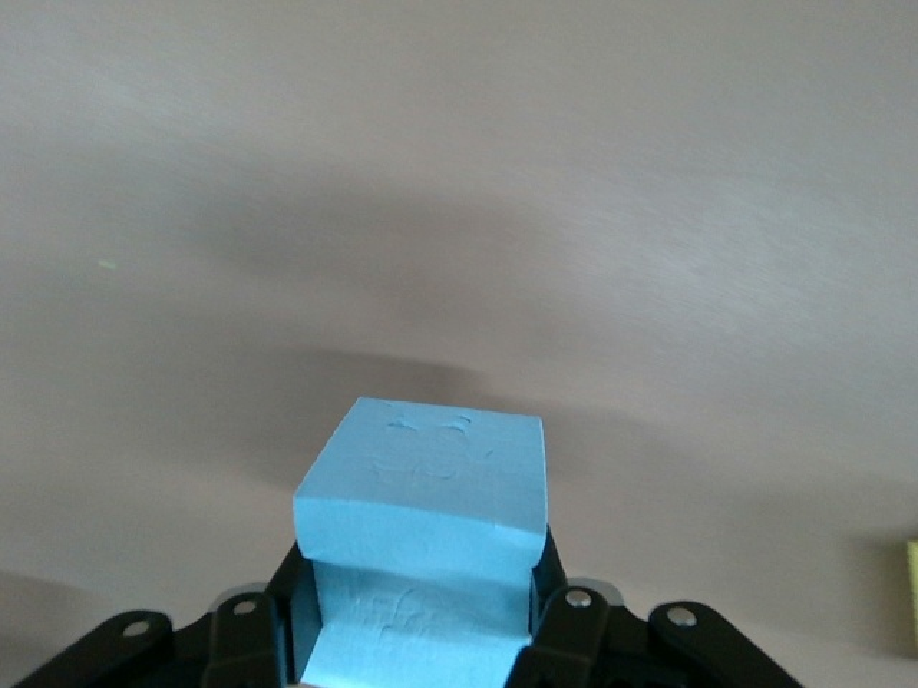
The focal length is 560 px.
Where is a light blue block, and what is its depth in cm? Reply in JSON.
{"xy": [422, 500], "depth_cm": 12.7}
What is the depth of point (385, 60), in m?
0.215
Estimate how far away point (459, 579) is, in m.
0.127
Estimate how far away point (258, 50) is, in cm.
21.9
